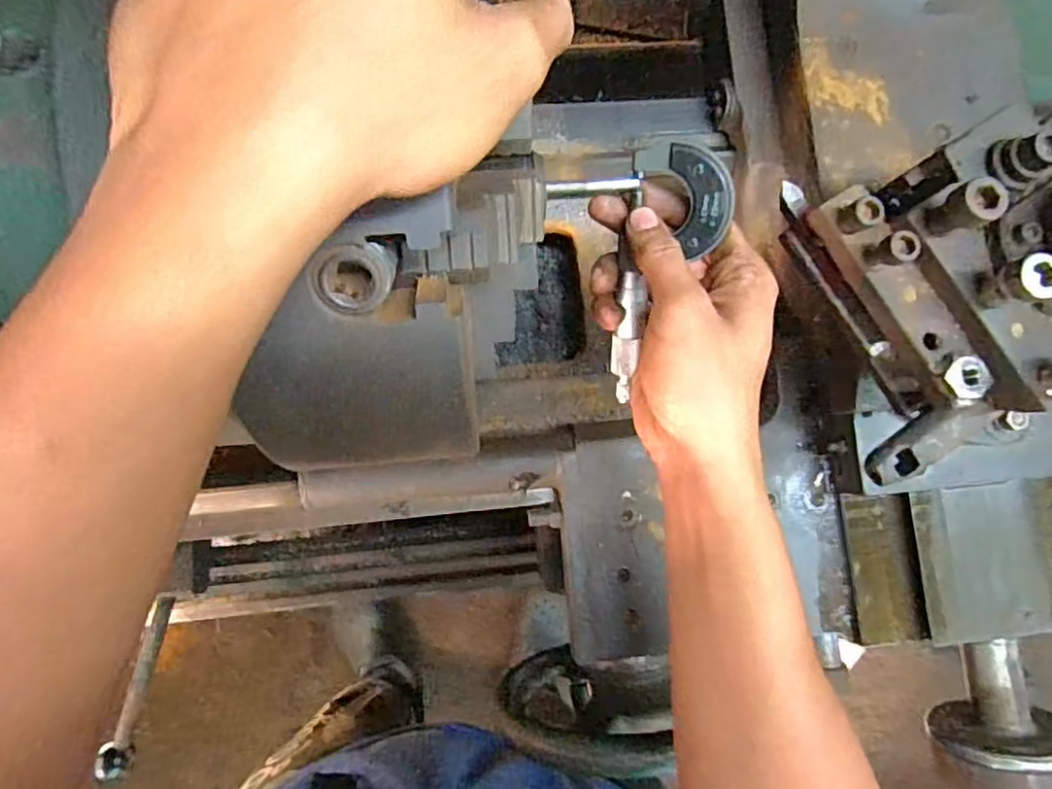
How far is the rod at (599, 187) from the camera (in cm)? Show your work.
Edges: (546, 193), (642, 186)
Physical size ≈ 4.7 cm
Size in pixels = sqrt((642 - 546)^2 + (193 - 186)^2) = 96 px
Focal length ≈ 640 px
Distance from the camera = focal length * physical size / size in pixels = 640 * 4.7 / 96 = 31.3 cm
